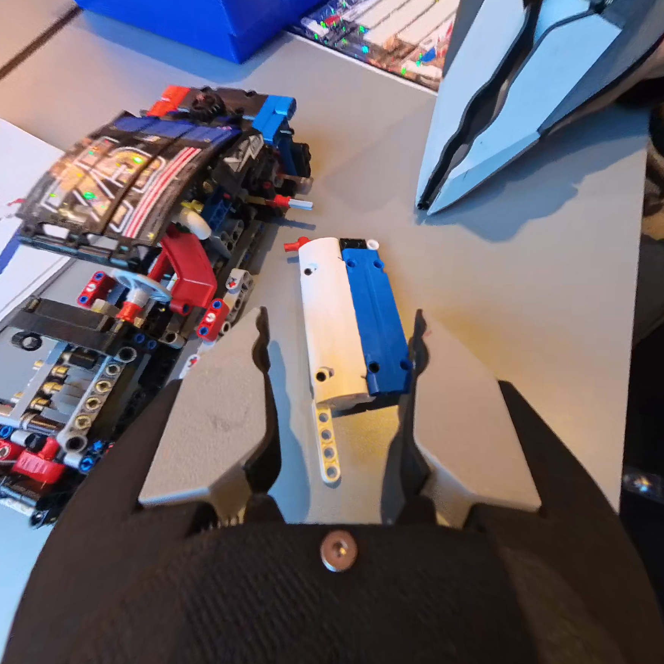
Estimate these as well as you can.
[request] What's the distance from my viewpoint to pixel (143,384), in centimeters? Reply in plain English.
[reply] It's 16.3 cm away.
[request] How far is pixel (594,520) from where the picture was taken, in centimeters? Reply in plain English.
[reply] About 5.5 cm.
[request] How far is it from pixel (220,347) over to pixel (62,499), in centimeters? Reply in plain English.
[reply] About 10.6 cm, straight-line.
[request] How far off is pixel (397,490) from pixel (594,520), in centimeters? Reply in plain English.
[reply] Looks like 9.5 cm.
